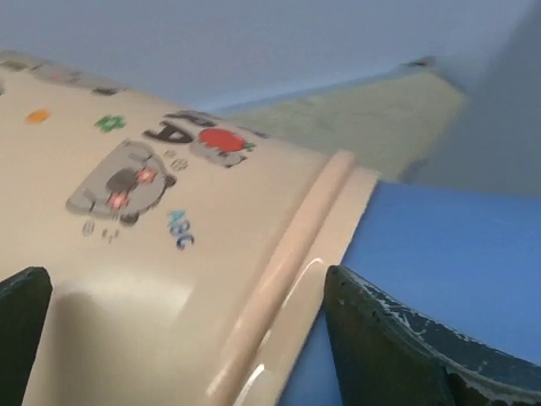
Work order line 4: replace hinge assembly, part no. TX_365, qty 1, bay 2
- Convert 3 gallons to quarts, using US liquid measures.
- Three US gallons equal 12 quarts.
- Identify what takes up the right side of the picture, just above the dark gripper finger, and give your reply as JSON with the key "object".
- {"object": "smooth blue surface"}
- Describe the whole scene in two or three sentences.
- A glossy beige object decorated with gray cartoon animals, small colorful designs and lettering fills the left and middle of the view, with a raised ridge along its right edge. It is next to a blue surface, with a pale bluish backdrop and a blurry grayish-green patch behind it. Dark gripper fingers show at the lower left and lower right.
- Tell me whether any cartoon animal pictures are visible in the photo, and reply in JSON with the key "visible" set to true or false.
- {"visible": true}
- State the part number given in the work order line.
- TX_365
- is the camera less than 8 cm away from point (55, 239)
- no
